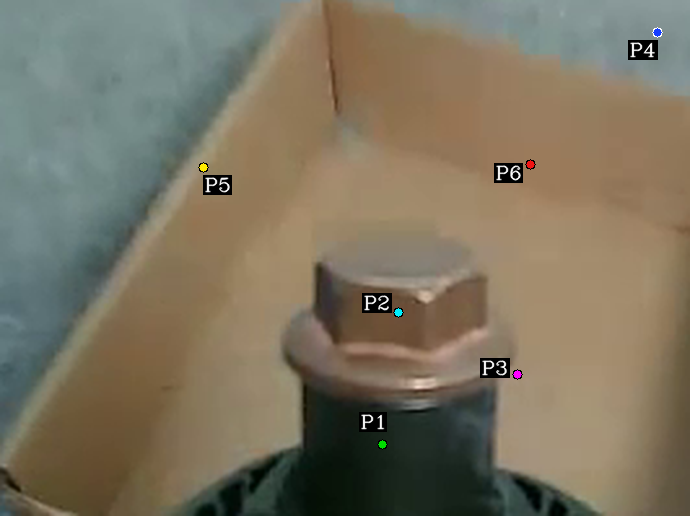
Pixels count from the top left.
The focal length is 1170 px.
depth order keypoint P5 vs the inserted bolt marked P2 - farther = Keypoint P5
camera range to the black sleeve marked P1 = 10.7 centimetres
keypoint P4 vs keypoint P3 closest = Keypoint P3
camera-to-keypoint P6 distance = 33.5 centimetres
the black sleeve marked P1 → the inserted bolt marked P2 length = 1.2 centimetres
